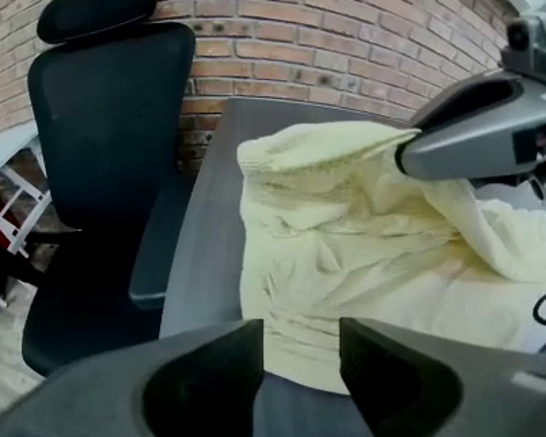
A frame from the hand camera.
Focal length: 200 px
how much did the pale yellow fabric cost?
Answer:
can't tell from the photo
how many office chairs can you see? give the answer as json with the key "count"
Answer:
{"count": 1}
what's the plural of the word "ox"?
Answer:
the plural of "ox" is "oxen".
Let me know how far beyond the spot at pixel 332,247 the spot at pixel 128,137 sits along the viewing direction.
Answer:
26.6 centimetres.
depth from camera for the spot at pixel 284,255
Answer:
It's roughly 19.7 centimetres from the lens.
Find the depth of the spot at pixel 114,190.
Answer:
The depth is 51.7 centimetres.
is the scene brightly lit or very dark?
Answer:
brightly lit
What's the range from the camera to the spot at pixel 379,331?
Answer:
Roughly 6.7 centimetres.
